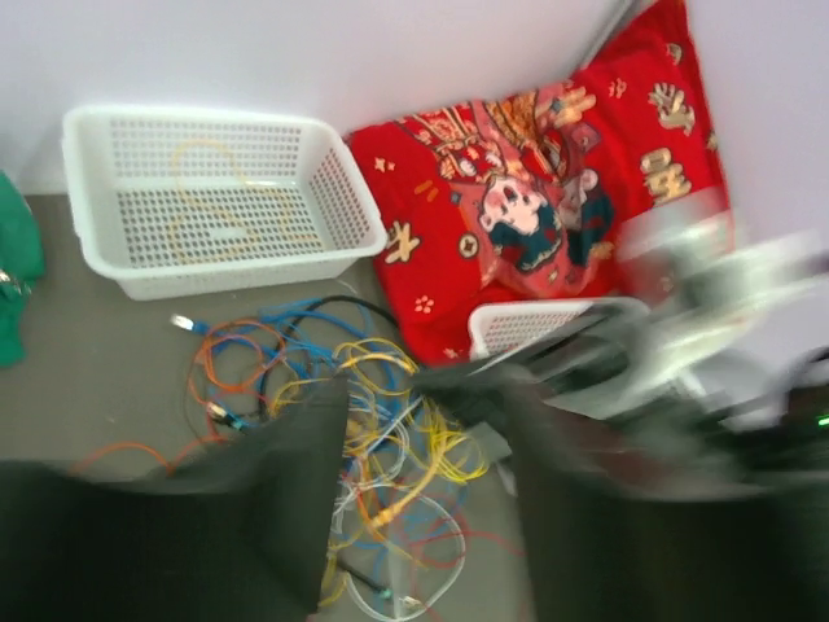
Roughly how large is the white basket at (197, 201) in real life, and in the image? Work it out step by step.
True span ≈ 35.2 cm
Edges: (72, 208), (360, 176)
Apparent span = √((360 − 72)² + (208 − 176)²) = 290 px
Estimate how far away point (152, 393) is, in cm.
55.2
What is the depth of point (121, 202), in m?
0.67
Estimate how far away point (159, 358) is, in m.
0.58
